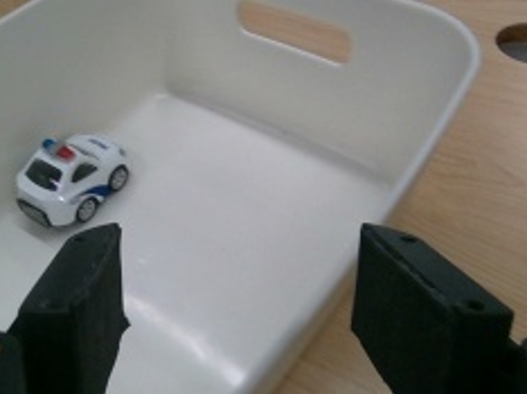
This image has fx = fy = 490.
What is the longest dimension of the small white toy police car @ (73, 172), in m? Looks like 0.060 meters.
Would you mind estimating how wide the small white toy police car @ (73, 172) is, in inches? That'd be about 1.7 inches.
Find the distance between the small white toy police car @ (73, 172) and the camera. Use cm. The small white toy police car @ (73, 172) sits about 25.7 centimeters away.
